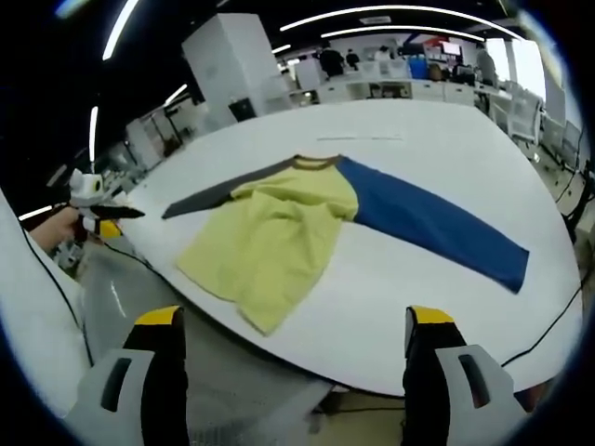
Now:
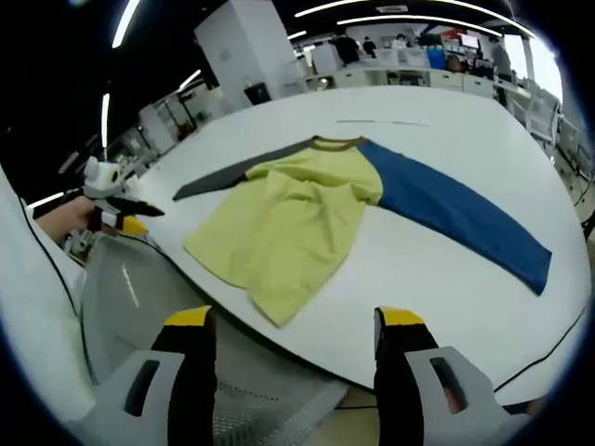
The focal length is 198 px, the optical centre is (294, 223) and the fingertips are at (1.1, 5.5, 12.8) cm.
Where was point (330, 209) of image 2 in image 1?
[309, 226]
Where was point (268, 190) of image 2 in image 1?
[252, 209]
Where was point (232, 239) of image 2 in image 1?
[220, 256]
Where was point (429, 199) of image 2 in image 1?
[404, 213]
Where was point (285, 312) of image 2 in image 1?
[271, 321]
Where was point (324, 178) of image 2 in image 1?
[304, 197]
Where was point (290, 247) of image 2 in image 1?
[273, 263]
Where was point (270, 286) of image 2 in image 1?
[256, 299]
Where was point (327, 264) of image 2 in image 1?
[307, 277]
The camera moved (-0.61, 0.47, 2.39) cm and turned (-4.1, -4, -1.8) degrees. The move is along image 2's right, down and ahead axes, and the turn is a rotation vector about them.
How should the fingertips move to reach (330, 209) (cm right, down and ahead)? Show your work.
In image 1: (309, 226)
Lens distortion: small
Corrected for the turn = (309, 226) rotated by (4.1, 4, 1.8) degrees = (323, 212)
Parallax in x = 323 - 330 = -7 px, too small to triangulate
Depth by eye ≈ 26.2 cm
Right of the camera = (x - centre x) × depth / focal length = (330 - 294) × 26.2 / 198 = 4.8 cm
Down from the camera = (y - centre y) × depth / focal length = (209 - 223) × 26.2 / 198 = -1.9 cm
Offset = (right, down, depth) - fingertips = (4.8, -1.9, 26.2) - (1.1, 5.5, 12.8) = (3.7, -7.4, 13.4) cm
Would closing now pinch that exact spot? no
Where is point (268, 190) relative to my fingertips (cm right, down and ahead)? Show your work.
In image 1: (252, 209)
Lens distortion: small
Corrected for the turn = (252, 209) rotated by (4.1, 4, 1.8) degrees = (267, 194)
Parallax in y = 194 - 190 = 4 px, too small to triangulate
Depth by eye ≈ 34.3 cm
Right of the camera ≈ -4.6 cm
Down from the camera ≈ -5.9 cm
Offset = (right, down, depth) - fingertips = (-4.6, -5.9, 34.3) - (1.1, 5.5, 12.8) = (-5.7, -11.4, 21.5) cm
Would closing now pinch that exact spot? no
